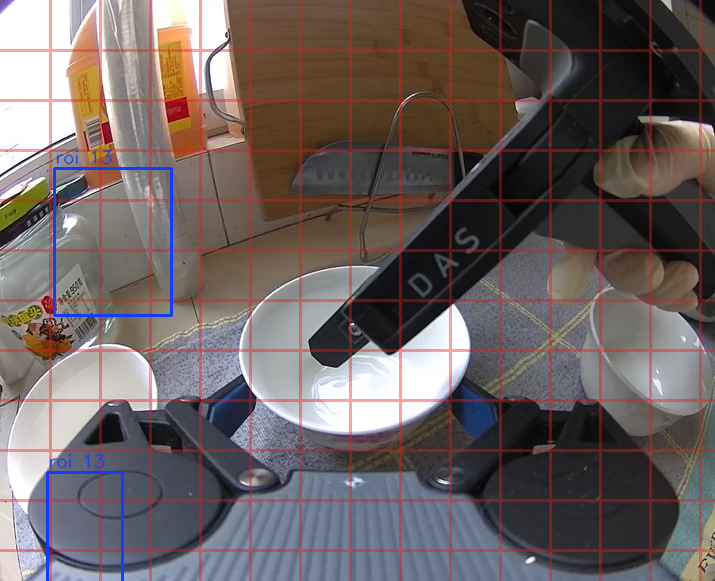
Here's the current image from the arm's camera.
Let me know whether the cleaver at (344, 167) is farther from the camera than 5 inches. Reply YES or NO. YES
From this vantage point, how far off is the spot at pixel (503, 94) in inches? About 13.3 inches
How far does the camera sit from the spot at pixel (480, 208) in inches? About 2.6 inches
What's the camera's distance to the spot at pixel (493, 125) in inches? About 13.4 inches
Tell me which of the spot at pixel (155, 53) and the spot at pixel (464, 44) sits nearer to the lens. The spot at pixel (155, 53)
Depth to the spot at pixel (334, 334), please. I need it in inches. About 4.5 inches
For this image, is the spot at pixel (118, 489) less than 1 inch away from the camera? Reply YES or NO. NO
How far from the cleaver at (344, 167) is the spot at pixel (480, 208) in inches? About 8.7 inches
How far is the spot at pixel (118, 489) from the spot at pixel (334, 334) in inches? About 3.3 inches
